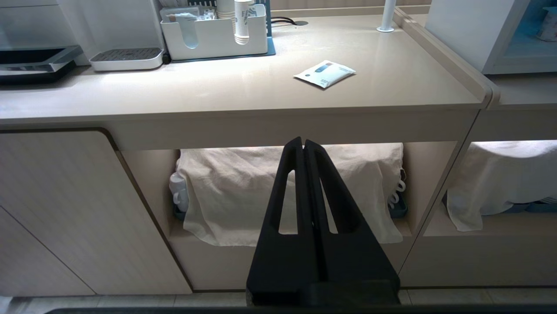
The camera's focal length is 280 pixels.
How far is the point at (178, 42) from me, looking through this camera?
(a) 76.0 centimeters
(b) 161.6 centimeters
(a) 76.0 centimeters
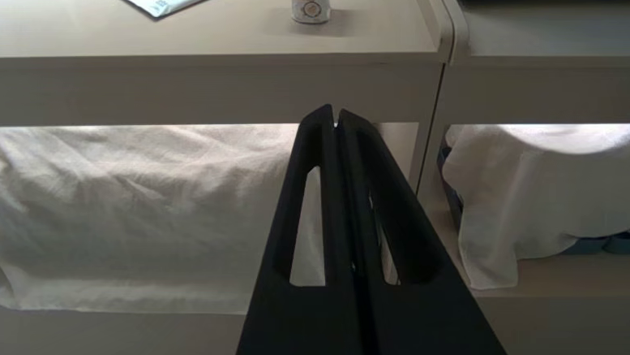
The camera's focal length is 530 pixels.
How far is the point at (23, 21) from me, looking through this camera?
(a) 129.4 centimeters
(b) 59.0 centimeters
(b) 59.0 centimeters
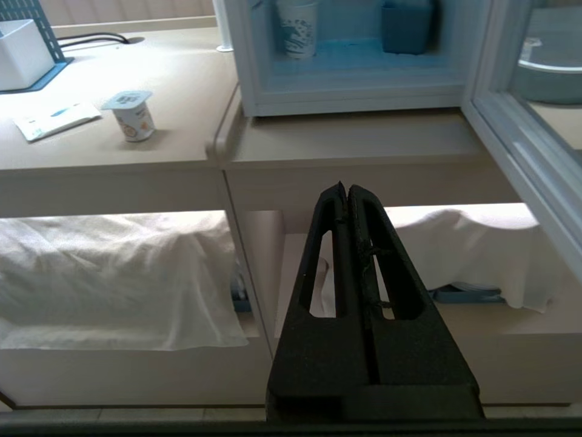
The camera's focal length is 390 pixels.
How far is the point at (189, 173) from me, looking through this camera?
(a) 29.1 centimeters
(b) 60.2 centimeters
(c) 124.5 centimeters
(b) 60.2 centimeters
